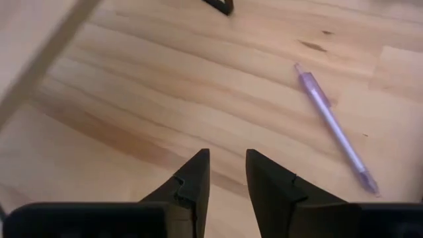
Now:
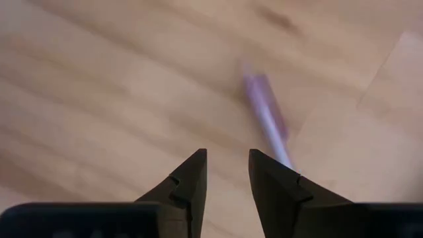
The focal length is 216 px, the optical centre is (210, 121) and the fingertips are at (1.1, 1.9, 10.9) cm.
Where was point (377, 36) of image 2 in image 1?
[370, 49]
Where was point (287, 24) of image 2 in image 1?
[318, 47]
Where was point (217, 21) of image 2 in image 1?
[277, 48]
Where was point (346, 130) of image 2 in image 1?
[366, 100]
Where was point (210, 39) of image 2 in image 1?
[274, 57]
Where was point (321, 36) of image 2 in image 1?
[339, 52]
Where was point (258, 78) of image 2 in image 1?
[306, 75]
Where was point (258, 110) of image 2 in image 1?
[309, 92]
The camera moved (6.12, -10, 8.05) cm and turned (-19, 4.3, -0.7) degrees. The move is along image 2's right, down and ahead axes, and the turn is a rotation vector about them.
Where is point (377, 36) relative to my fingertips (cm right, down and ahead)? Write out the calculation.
In image 1: (370, 49)
Lens distortion: small
With the camera's turn undone = (370, 49) rotated by (19, -4.3, 0.7) degrees = (374, -35)
Shift in y = -35 - 36 = -71 px
Pixels from centre = -35 - 121 = -156 px
Depth = (focal length × move down - pixels from centre × move ahead) / shift = (216 × (-10) - (-156) × 8.05) / (-71) = (-2160 - (-1255.8)) / (-71) = -904.2 / (-71) = 12.7 cm
Right of the camera ≈ 10.0 cm
Down from the camera ≈ -5.1 cm
Offset = (right, down, depth) - fingertips = (10.0, -5.1, 12.7) - (1.1, 1.9, 10.9) = (8.9, -7.0, 1.8) cm
Would closing now pinch that exact spot? no
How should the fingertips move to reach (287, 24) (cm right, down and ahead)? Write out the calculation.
In image 1: (318, 47)
Lens distortion: small
With the camera's turn undone = (318, 47) rotated by (19, -4.3, 0.7) degrees = (318, -40)
Shift in y = -40 - 24 = -64 px
Pixels from centre = -40 - 121 = -161 px
Depth = (focal length × move down - pixels from centre × move ahead) / shift = (216 × (-10) - (-161) × 8.05) / (-64) = (-2160 - (-1296.05)) / (-64) = -863.95 / (-64) = 13.5 cm
Right of the camera = (x - centre x) × depth / focal length = (287 - 210) × 13.5 / 216 = 4.8 cm
Down from the camera = (y - centre y) × depth / focal length = (24 - 121) × 13.5 / 216 = -6.1 cm
Offset = (right, down, depth) - fingertips = (4.8, -6.1, 13.5) - (1.1, 1.9, 10.9) = (3.7, -8.0, 2.6) cm
Would closing now pinch that exact spot? no
